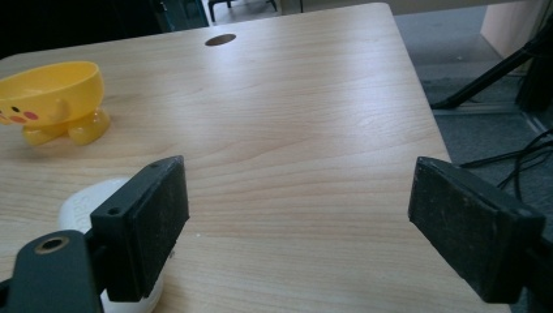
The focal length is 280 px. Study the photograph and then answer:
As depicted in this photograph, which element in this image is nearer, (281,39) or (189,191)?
(189,191)

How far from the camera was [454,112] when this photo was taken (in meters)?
1.11

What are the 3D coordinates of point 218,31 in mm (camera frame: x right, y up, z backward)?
(-97, 210, -477)

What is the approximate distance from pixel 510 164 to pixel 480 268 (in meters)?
1.06

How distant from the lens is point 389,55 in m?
0.29

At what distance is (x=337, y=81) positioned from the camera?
0.27 meters

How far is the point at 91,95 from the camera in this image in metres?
0.25

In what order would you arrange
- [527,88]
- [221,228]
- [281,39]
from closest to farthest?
1. [221,228]
2. [281,39]
3. [527,88]

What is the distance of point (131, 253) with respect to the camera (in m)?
0.07

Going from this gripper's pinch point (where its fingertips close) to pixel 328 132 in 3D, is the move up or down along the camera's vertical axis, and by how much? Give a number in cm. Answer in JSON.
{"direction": "up", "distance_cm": 2.4}

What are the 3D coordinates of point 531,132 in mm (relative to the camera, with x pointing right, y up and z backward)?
(869, 81, -958)

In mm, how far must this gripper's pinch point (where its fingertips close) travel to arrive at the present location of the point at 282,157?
86

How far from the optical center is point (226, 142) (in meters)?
0.22

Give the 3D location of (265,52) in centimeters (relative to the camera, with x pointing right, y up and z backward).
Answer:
(-1.3, 13.0, -35.7)

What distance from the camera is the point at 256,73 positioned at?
1.029 feet

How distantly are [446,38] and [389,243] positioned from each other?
181.1cm

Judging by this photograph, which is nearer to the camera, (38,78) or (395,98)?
(395,98)

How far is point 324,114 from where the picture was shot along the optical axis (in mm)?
229

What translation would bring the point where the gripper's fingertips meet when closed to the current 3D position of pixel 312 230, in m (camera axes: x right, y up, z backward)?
(0.010, -0.033, -0.038)

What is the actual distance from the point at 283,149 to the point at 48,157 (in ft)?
0.73

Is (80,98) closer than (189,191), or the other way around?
(189,191)

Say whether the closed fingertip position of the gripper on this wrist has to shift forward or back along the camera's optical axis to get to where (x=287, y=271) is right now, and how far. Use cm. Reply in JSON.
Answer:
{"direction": "forward", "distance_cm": 2.3}

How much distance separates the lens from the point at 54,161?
0.25 m

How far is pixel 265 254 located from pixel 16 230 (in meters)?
0.18

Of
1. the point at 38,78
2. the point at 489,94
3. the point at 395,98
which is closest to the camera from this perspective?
the point at 395,98

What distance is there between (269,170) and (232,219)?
4.3 cm

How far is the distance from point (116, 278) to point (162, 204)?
2.1 cm
